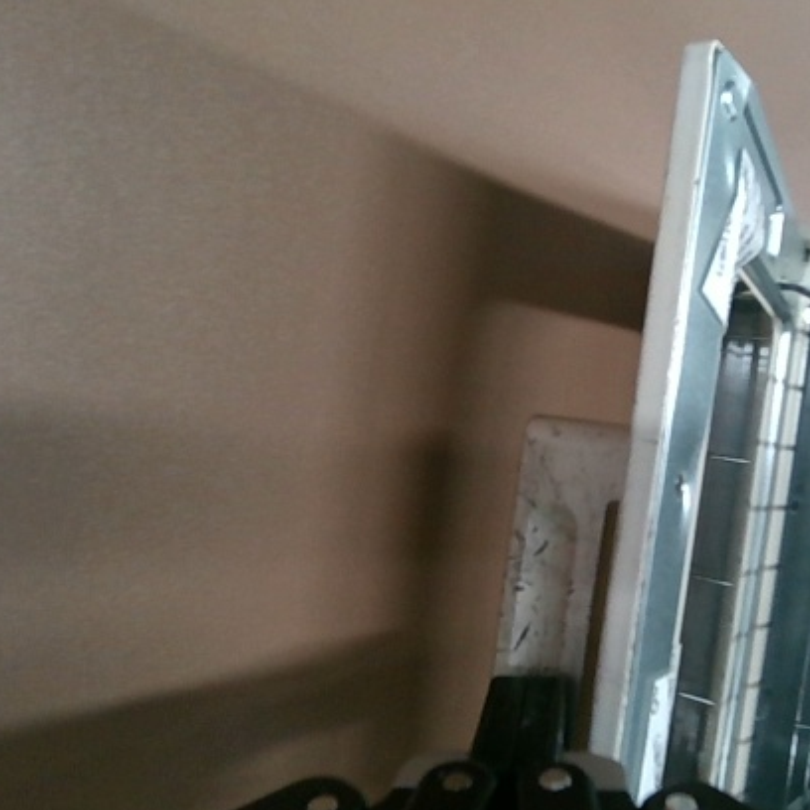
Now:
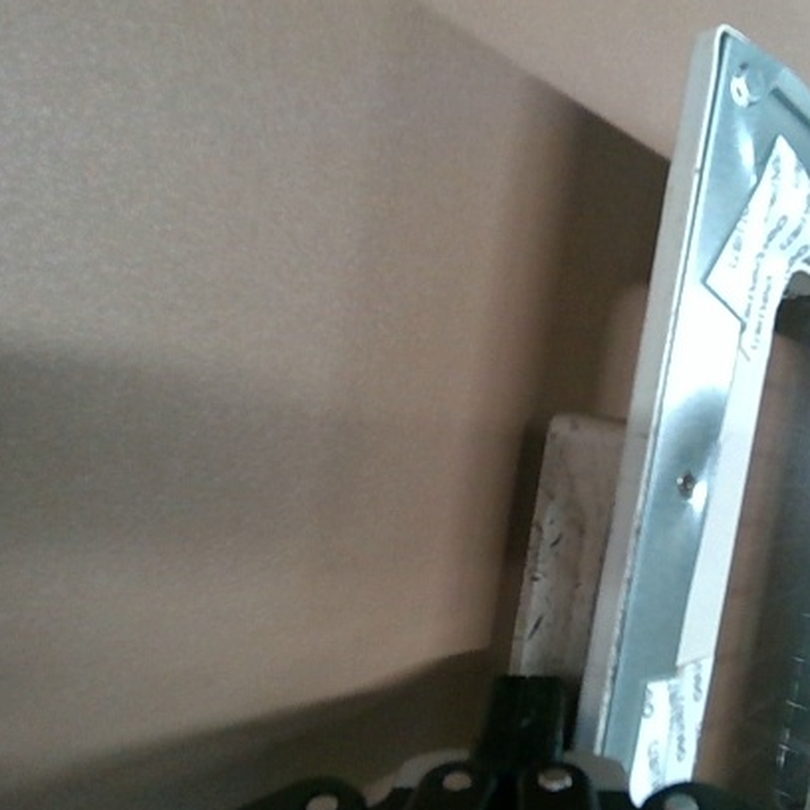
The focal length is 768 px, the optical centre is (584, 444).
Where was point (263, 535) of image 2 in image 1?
[140, 520]
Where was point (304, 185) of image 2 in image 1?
[165, 219]
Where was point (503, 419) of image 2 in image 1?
[369, 416]
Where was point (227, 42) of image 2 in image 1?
[85, 101]
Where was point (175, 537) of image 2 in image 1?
[57, 522]
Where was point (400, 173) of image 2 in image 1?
[255, 205]
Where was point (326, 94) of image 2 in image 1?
[181, 140]
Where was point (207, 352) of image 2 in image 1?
[80, 363]
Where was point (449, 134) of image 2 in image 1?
[302, 169]
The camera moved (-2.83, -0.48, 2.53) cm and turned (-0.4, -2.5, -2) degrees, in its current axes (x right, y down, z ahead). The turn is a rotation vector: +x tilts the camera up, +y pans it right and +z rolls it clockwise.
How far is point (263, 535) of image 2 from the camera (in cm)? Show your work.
In image 1: (140, 520)
Lens distortion: small
Corrected for the turn = (140, 520) rotated by (0.4, 2.5, 2) degrees = (182, 498)
Shift in x = 182 - 263 = -81 px
Pixels from centre = 182 - 584 = -402 px
Depth = (focal length * move right - pixels from centre * move ahead) / shift = (768 * (-2.83) - (-402) * 2.53) / (-81) = (-2173.44 - (-1017.06)) / (-81) = -1156.38 / (-81) = 14.3 cm
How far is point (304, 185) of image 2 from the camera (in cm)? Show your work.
In image 1: (165, 219)
Lens distortion: small
Corrected for the turn = (165, 219) rotated by (0.4, 2.5, 2) degrees = (215, 205)
Shift in x = 215 - 304 = -89 px
Pixels from centre = 215 - 584 = -369 px
Depth = (focal length * move right - pixels from centre * move ahead) / shift = (768 * (-2.83) - (-369) * 2.53) / (-89) = (-2173.44 - (-933.57)) / (-89) = -1239.87 / (-89) = 13.9 cm
